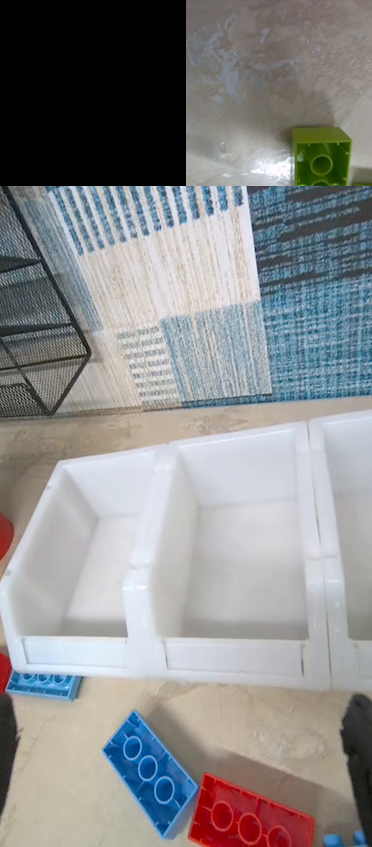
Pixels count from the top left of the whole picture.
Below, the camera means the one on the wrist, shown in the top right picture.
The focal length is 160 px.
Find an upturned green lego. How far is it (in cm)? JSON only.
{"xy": [321, 180], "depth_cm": 9.6}
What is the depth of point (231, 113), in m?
0.105
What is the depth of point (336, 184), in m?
0.100
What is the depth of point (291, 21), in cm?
9.1
